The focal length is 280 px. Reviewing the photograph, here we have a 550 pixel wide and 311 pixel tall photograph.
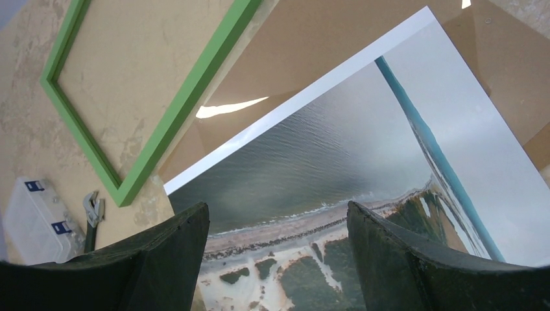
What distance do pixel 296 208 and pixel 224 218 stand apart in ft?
0.316

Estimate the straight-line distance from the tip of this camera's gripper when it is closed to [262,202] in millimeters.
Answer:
183

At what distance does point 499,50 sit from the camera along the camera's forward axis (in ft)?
0.781

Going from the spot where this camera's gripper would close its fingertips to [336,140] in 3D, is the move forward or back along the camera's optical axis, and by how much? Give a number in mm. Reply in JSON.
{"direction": "forward", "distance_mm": 147}

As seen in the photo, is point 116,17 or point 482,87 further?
point 116,17

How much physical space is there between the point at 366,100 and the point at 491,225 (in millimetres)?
159

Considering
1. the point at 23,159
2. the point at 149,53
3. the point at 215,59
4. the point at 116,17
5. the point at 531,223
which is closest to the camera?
the point at 531,223

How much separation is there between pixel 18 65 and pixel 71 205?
35.9 centimetres

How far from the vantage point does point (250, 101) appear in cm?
34.9

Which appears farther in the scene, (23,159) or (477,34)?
(23,159)

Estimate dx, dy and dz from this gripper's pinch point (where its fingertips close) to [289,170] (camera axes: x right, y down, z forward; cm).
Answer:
(1.2, -1.4, 16.6)

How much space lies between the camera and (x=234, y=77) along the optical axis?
359 millimetres

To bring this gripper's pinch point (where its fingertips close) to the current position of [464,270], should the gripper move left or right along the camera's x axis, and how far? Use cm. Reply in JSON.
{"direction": "right", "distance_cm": 3.8}

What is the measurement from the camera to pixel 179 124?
0.401 meters

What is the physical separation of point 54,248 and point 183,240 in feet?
1.801

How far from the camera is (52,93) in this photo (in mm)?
529

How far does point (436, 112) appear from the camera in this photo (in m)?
0.261

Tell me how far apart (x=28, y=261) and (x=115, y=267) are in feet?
2.230

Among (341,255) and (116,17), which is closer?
(341,255)

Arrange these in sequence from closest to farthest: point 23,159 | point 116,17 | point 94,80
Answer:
point 116,17, point 94,80, point 23,159

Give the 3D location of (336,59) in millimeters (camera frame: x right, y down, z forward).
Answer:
(60, -107, 300)

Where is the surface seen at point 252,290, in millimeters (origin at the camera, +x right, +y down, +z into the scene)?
(-34, 162, 346)

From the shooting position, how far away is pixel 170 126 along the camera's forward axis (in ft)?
1.297

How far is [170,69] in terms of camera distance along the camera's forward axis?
413mm

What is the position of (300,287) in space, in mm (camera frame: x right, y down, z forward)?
(23, 144, 317)

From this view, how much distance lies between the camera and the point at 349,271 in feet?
0.959

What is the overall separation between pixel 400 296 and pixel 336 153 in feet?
0.720
